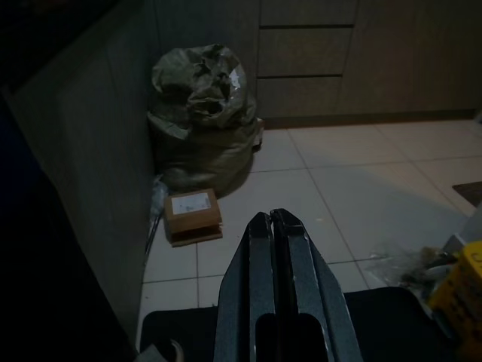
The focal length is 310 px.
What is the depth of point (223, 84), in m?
1.204
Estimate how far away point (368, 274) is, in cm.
105.8
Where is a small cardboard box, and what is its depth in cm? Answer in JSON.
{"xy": [191, 214], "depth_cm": 113.6}
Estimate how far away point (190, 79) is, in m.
1.113
